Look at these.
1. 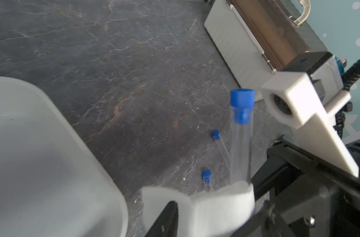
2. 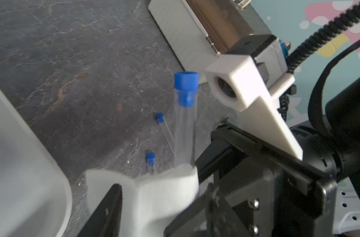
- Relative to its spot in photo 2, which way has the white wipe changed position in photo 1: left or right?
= right
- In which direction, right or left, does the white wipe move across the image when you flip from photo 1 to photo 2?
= left
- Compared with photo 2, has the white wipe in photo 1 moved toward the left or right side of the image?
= right
